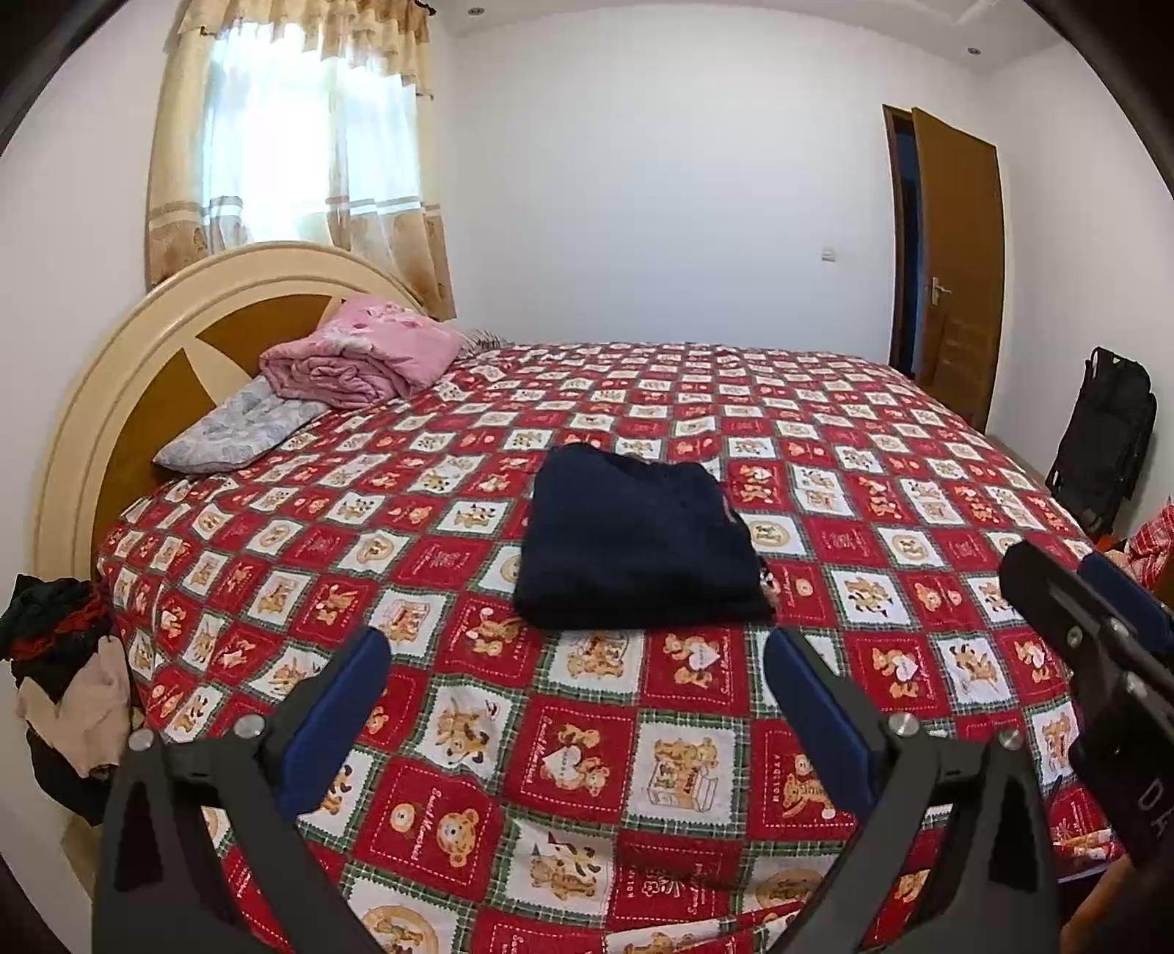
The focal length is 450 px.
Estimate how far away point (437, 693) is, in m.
0.339
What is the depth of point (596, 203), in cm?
194.1
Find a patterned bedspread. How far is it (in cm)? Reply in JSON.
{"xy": [532, 789], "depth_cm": 27.1}
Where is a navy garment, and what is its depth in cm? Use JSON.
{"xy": [629, 544], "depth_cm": 39.9}
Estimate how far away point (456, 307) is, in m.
2.195
